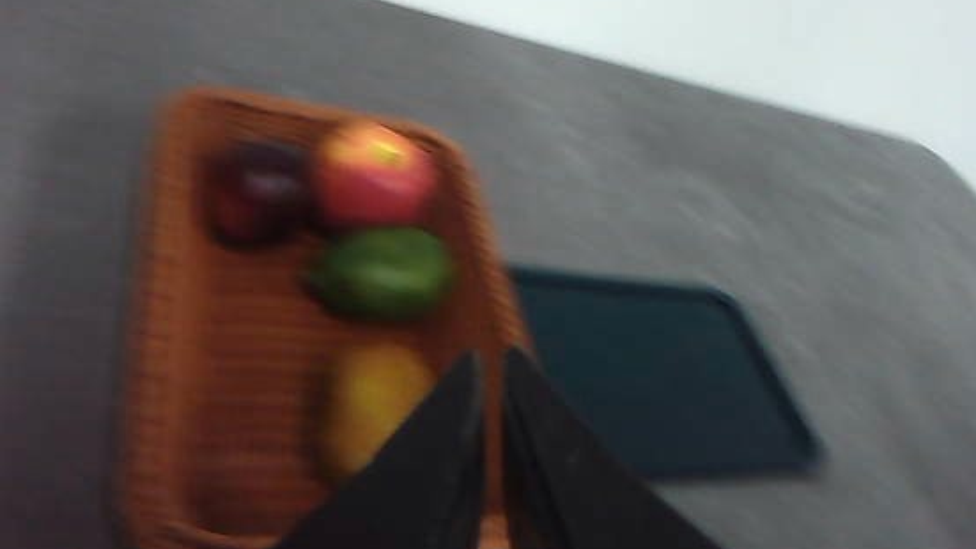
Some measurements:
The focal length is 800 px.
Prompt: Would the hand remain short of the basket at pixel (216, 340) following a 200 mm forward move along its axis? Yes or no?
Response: yes

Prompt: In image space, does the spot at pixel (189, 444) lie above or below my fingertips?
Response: below

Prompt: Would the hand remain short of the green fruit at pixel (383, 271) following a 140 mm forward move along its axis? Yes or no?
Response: yes

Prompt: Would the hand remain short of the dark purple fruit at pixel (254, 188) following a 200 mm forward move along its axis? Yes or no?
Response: yes

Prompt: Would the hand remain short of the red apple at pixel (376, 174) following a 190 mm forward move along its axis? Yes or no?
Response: yes

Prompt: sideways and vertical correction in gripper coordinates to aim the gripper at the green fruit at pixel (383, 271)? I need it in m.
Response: left by 0.062 / down by 0.133

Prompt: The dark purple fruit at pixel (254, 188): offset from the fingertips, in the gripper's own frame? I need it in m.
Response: left by 0.134 / down by 0.090 / forward by 0.311

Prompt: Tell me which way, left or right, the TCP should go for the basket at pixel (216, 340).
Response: left

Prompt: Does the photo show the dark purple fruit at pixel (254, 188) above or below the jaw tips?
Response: above

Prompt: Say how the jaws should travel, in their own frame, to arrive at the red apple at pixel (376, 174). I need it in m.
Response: left by 0.070 / down by 0.092 / forward by 0.341

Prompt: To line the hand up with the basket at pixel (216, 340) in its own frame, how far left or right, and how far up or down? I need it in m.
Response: left by 0.145 / down by 0.155

